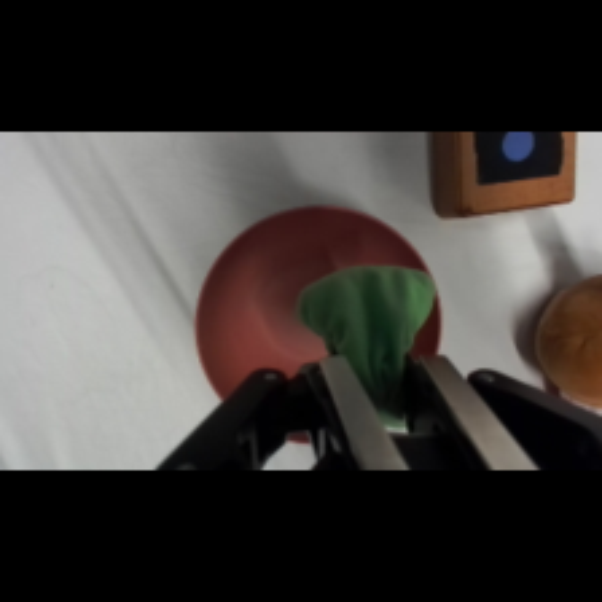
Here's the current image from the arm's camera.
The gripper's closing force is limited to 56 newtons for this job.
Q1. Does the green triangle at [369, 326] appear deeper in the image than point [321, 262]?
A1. no

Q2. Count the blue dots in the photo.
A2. One

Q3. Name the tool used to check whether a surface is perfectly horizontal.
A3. A spirit level

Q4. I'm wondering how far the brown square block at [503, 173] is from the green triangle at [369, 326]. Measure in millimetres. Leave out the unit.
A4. 182

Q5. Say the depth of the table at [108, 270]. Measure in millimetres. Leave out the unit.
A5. 274

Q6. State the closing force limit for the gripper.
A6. 56 newtons

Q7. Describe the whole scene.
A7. A gripper holds a soft-looking green object over a round red dish on a white surface. To the right are a wooden block with a blue dot on a black patch and, partly out of view, a rounded orange-brown object.

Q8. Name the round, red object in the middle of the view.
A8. A bowl

